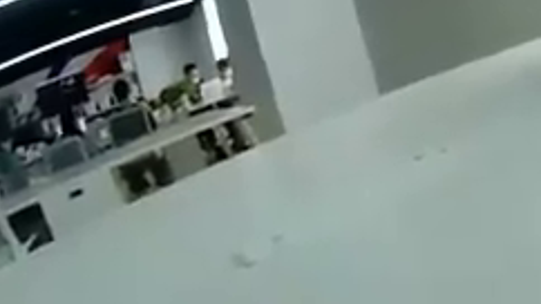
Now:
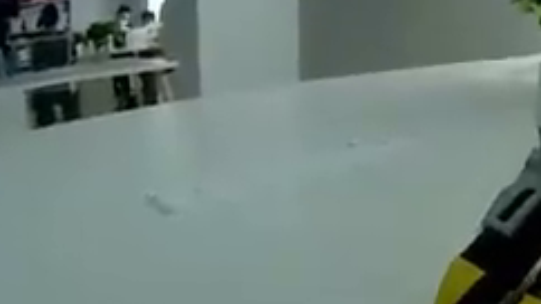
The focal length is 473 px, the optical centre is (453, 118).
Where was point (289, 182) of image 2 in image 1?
[357, 212]
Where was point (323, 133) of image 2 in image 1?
[390, 152]
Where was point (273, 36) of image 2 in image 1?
[342, 58]
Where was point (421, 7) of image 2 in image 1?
out of view
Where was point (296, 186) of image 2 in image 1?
[363, 216]
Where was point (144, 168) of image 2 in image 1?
[221, 227]
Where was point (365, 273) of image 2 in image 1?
[427, 297]
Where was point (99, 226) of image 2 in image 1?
[182, 294]
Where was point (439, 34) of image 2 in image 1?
[502, 17]
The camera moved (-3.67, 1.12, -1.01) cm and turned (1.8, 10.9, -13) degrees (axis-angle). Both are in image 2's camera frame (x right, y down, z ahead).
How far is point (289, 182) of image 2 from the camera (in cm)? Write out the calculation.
Same point in image 1: (357, 212)
Lens distortion: too large to triangulate
Depth by eye: about 39.6 cm
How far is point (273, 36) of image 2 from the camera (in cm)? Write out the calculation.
Same point in image 1: (342, 58)
Lens distortion: too large to triangulate
Depth by eye: about 319.1 cm
